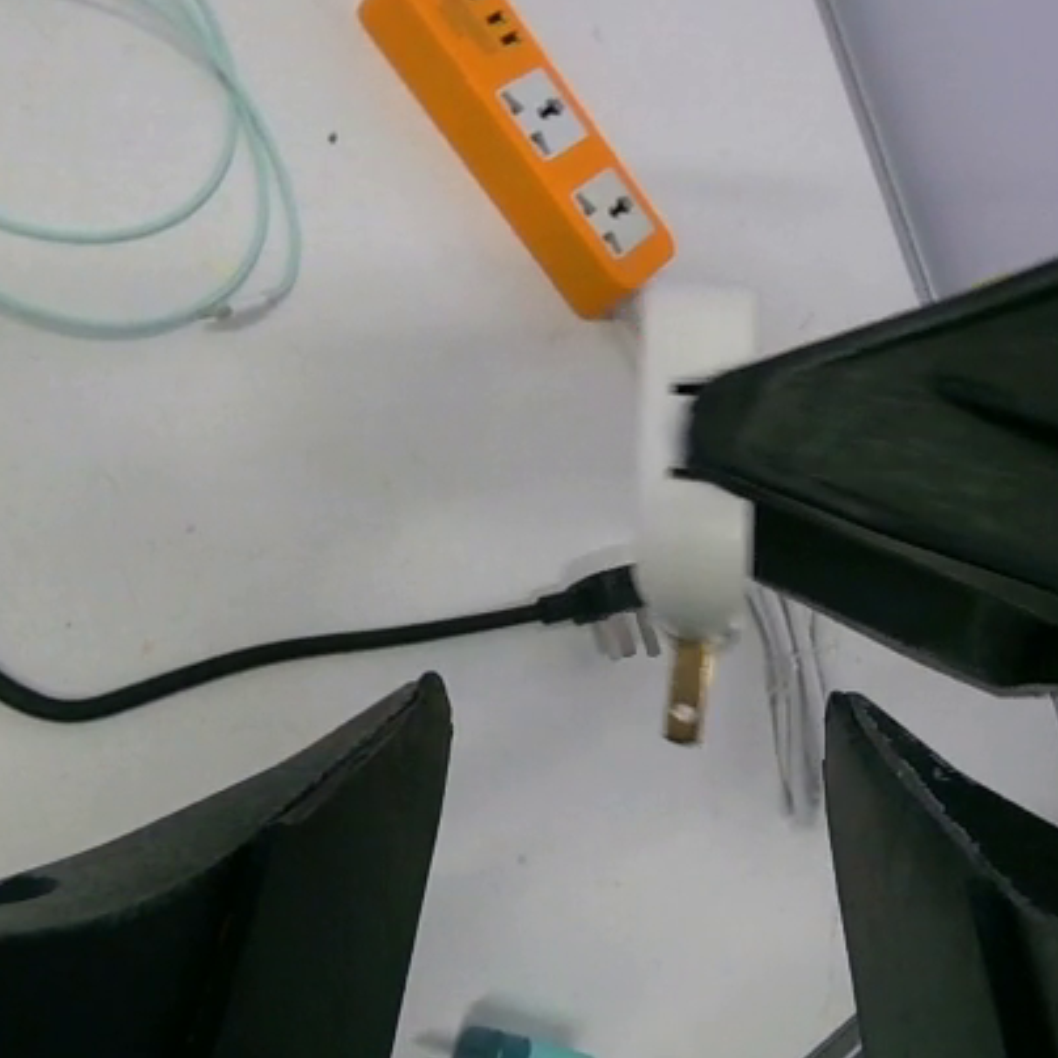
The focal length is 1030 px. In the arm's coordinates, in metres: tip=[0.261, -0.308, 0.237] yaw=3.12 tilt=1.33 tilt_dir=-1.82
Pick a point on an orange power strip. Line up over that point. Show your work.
Orange power strip: pixel (454, 37)
Spot straight below the gripper: (165, 838)
Error right in the image ≈ 0.040 m
Error up in the image ≈ 0.314 m
Image right, in the arm's axes = (cos(yaw), sin(yaw)) = (cos(3.12), sin(3.12)) = (-1.000, 0.022)
Image up, in the arm's axes = (-sin(yaw), cos(yaw)) = (-0.022, -1.000)
Move = error right × image right + error up × image up = 0.040 × (-1.000, 0.022) + 0.314 × (-0.022, -1.000) = (-0.047, -0.313) m
New position = tip + move = (0.261, -0.308) + (-0.047, -0.313) = (0.214, -0.621) m
Distance to move = √((-0.047)² + (-0.313)²) = 0.317 m
Already lined up (within 0.02 m)? 0.317 ≥ 0.02, so no
